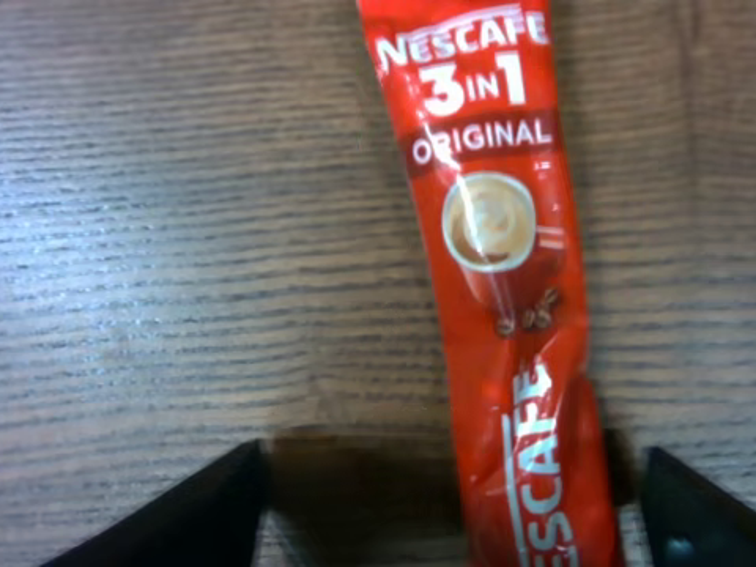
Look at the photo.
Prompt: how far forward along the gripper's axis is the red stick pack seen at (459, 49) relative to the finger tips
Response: 2.2cm

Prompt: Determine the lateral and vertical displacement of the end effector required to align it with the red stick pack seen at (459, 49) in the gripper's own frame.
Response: 0.1cm right, 7.1cm up

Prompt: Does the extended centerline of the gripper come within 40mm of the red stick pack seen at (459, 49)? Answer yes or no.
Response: no

